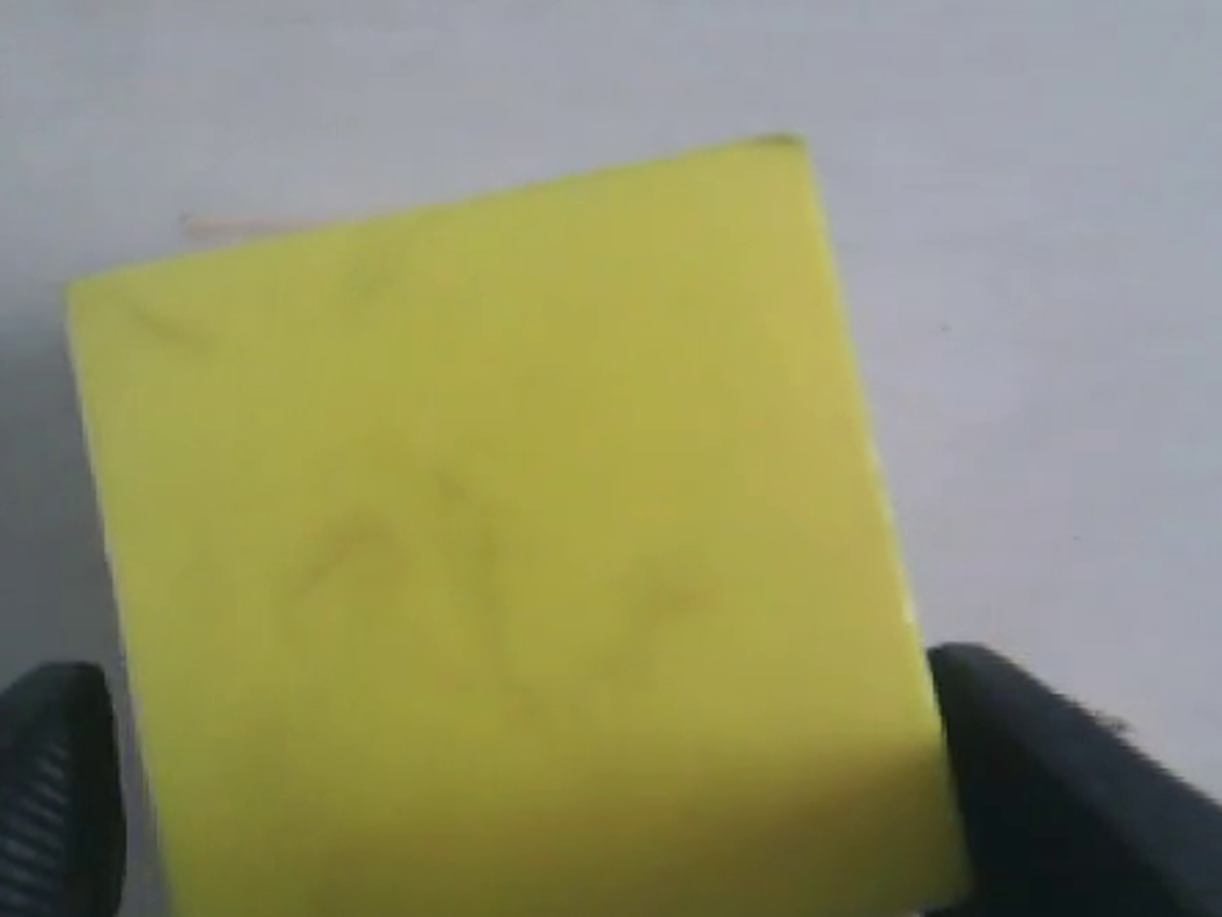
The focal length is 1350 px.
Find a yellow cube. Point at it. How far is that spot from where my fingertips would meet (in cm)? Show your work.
Where the fingertips would meet: at (513, 756), depth: about 12.0 cm
Yellow cube: at (529, 676), depth: about 10.1 cm
Ahead = object depth - fingertip depth = 10.1 - 12.0 = -1.9 cm
Right of the fingertips: about 0.1 cm
Down from the fingertips: about -1.1 cm
Total distance = sqrt(ahead^2 + right^2 + down^2) = sqrt((-1.9)^2 + 0.1^2 + (-1.1)^2) = 2.2 cm
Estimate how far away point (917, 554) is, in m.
0.239
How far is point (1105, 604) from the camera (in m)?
0.236
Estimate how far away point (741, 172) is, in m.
0.104
